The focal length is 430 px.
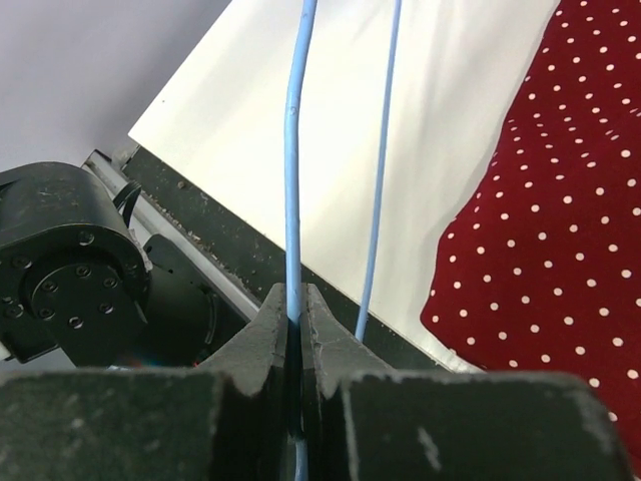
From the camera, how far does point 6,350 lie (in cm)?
17.9

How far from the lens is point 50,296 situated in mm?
171

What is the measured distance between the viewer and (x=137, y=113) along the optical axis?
0.512 metres

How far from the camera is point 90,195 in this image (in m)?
0.197

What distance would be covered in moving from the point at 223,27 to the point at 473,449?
0.512m

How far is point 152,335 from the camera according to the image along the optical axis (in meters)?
0.226

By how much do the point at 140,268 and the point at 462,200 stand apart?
0.560 feet

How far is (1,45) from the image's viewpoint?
398mm

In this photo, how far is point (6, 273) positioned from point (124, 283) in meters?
0.046

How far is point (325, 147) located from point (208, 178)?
0.111m

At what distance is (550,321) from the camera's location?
178mm

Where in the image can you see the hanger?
[292,180]

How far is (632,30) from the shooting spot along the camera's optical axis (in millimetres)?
226

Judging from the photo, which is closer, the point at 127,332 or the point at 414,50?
the point at 127,332

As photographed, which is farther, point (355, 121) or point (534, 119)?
point (355, 121)

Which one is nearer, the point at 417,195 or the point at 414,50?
the point at 417,195

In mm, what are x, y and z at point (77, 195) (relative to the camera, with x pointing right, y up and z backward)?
(-111, 20, -192)

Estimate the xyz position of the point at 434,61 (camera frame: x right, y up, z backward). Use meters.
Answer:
(0.076, 0.121, -0.295)
